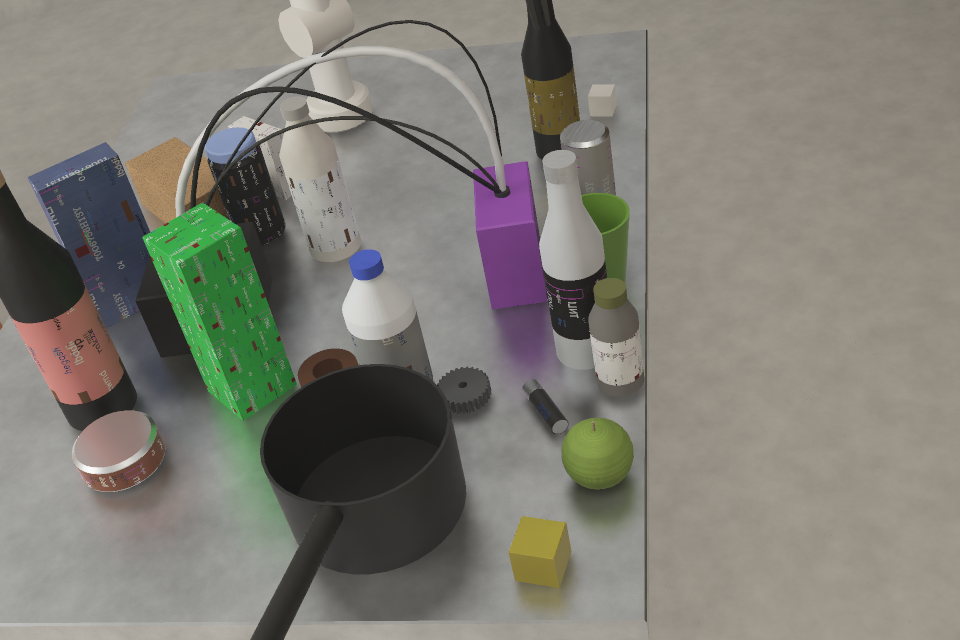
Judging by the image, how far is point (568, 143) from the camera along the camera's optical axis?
1268mm

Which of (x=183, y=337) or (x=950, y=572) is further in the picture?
(x=950, y=572)

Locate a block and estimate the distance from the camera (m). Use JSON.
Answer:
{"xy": [540, 551], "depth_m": 0.980}

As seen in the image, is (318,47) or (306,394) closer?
(306,394)

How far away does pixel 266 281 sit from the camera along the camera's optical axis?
53.63 inches

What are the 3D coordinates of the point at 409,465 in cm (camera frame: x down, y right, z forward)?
(13.7, -6.6, 112.6)

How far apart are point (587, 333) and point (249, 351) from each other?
1.096ft

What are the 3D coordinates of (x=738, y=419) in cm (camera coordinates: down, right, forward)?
(16.8, 43.7, 201.9)

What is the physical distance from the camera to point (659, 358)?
2163mm

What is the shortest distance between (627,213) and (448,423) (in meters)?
0.33

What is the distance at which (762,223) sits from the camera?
2.41 meters

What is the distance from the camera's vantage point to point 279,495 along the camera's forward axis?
101.5 cm

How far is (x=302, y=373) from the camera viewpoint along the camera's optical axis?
1228 millimetres

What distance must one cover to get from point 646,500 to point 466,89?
446 millimetres

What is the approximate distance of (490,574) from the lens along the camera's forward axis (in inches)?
40.13

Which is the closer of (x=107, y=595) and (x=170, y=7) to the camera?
(x=107, y=595)

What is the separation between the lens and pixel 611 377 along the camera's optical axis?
1142 mm

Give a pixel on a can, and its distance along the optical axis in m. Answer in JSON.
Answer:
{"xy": [118, 451], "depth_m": 1.160}

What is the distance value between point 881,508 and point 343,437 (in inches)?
40.43
